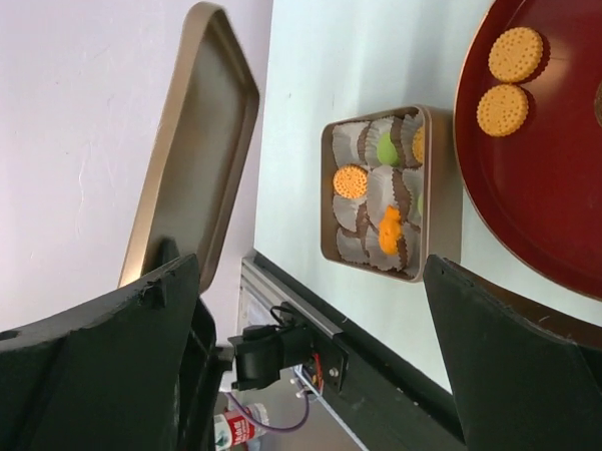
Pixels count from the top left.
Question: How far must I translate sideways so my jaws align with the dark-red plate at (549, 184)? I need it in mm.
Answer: It comes to 204mm right.

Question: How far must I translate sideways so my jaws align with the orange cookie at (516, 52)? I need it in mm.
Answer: It comes to 180mm right.

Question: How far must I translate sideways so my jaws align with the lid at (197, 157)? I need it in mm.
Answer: It comes to 72mm left.

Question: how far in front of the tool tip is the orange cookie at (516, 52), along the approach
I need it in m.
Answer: That'd be 0.247m.

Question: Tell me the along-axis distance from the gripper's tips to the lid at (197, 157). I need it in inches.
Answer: Roughly 4.0in.

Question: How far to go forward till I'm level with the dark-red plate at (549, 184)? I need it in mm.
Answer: Close to 149mm.

